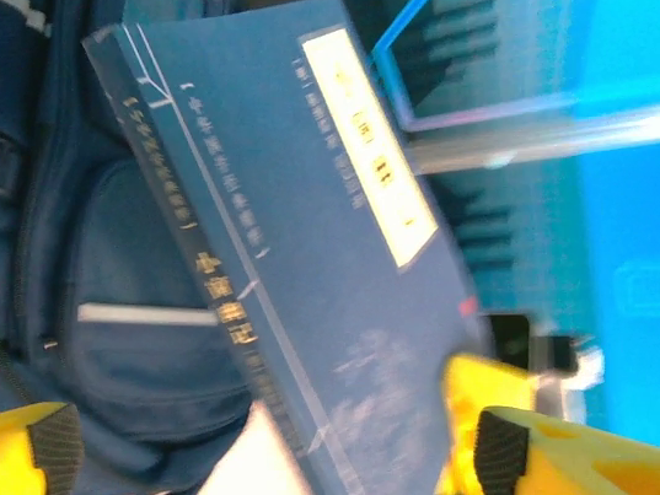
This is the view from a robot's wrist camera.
If a loop walks image rows from top to bottom, which of the pale yellow rectangular label at (359, 144) or the thin blue paperback book at (291, 242) does it hit last? The thin blue paperback book.
Rotate this image 180 degrees: would the pale yellow rectangular label at (359, 144) then appear higher than the thin blue paperback book at (291, 242)? No.
